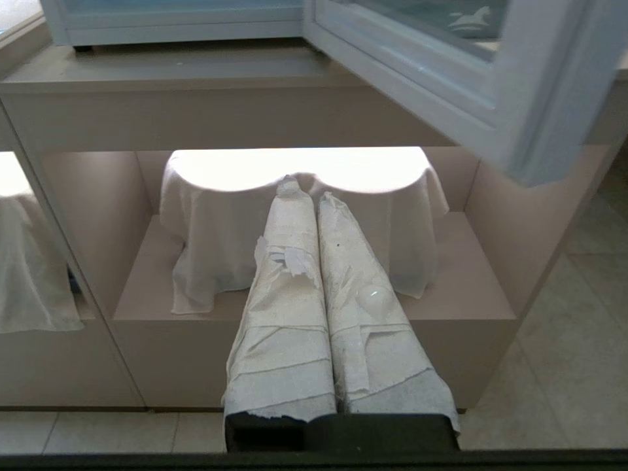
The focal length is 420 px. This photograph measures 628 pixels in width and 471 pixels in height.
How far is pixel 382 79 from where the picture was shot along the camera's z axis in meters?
0.415

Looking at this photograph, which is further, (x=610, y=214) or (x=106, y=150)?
(x=610, y=214)

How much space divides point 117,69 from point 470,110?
0.445 metres

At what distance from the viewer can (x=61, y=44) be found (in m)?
0.557

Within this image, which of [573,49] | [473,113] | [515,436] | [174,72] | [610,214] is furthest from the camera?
[610,214]

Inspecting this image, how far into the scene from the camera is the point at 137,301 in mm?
881

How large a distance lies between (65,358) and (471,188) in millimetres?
1054

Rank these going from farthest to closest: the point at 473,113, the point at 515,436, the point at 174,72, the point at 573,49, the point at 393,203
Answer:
1. the point at 515,436
2. the point at 393,203
3. the point at 174,72
4. the point at 473,113
5. the point at 573,49

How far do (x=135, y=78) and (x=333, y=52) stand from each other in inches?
9.72

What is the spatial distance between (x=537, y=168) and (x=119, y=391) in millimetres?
1063

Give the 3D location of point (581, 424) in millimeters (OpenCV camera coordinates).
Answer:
(698, 497, 1167)

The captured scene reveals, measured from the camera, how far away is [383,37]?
0.417 meters

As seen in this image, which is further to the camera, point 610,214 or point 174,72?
point 610,214

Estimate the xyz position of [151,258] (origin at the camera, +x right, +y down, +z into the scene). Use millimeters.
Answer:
(-382, 53, 970)

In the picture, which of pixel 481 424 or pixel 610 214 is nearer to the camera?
pixel 481 424

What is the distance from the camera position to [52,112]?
54.0 centimetres

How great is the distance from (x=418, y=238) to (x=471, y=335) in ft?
0.835

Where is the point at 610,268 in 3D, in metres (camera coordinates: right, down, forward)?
(1.040, 0.117, 1.581)

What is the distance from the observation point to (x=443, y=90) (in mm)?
350

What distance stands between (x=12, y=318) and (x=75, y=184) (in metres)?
0.359

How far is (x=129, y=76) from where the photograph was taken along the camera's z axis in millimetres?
519

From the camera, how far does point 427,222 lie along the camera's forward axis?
0.843 meters

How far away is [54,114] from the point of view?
542mm
